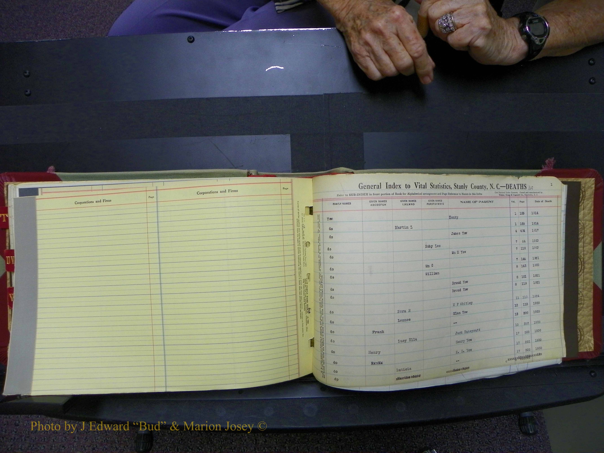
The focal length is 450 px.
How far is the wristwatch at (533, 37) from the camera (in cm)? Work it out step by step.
Edge pixels: (520, 13), (533, 58)
Actual size ≈ 6.1 cm
Apparent size = √((533 - 520)² + (58 - 13)²) = 47 px
Distance = focal length · actual size / apparent size = 450 · 6.1 / 47 = 58.4 cm
